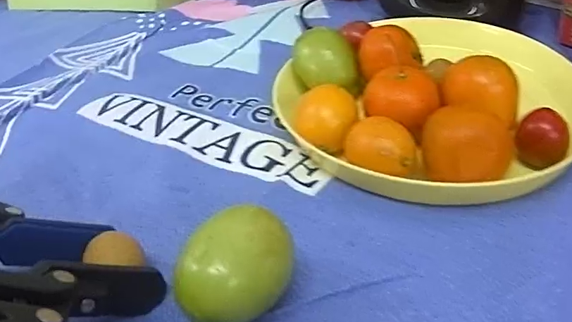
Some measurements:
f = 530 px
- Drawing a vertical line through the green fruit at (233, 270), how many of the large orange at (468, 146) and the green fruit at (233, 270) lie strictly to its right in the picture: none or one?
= one
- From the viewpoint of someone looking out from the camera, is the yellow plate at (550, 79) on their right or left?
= right
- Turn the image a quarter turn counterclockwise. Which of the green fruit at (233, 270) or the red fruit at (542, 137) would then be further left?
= the red fruit
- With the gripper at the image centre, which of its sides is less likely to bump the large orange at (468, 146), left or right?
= left
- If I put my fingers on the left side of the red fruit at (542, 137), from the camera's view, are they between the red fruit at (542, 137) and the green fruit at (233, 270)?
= yes
